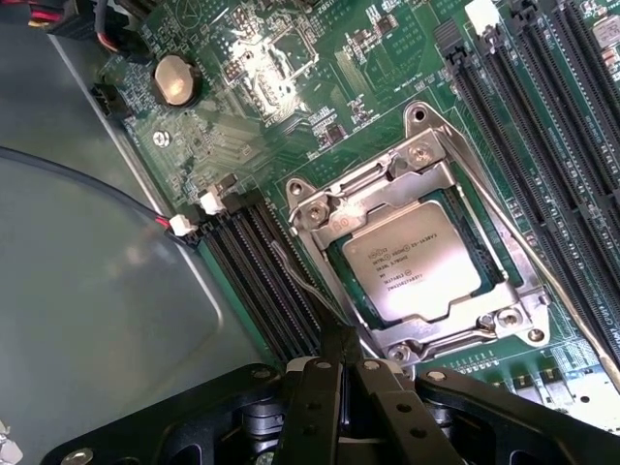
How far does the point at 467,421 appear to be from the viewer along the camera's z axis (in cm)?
9.4

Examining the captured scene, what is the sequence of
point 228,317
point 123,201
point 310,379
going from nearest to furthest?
1. point 310,379
2. point 123,201
3. point 228,317

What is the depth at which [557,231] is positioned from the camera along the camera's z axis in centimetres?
12.9

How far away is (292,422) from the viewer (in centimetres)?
8.0

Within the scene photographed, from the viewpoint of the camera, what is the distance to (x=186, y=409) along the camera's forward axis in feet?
0.29

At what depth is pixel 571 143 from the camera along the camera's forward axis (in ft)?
0.40

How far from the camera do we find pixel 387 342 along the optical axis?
0.16 meters

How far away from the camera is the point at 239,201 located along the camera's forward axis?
0.500 feet

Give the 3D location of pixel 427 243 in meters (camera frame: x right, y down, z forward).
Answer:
(0.044, 0.003, 0.143)

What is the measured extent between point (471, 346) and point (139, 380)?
12.9 cm

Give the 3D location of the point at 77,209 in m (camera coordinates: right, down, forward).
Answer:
(-0.091, -0.011, 0.149)

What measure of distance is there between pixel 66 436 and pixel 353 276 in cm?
11.3

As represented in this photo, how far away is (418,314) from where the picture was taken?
6.03 inches

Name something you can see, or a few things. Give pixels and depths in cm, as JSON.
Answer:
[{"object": "cpu", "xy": [418, 262], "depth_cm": 14.6}, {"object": "silver retention bracket", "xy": [417, 135], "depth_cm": 13.6}]

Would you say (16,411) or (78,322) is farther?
(78,322)

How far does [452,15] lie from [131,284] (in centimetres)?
15.5

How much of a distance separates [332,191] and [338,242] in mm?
21

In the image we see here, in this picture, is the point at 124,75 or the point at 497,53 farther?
the point at 124,75
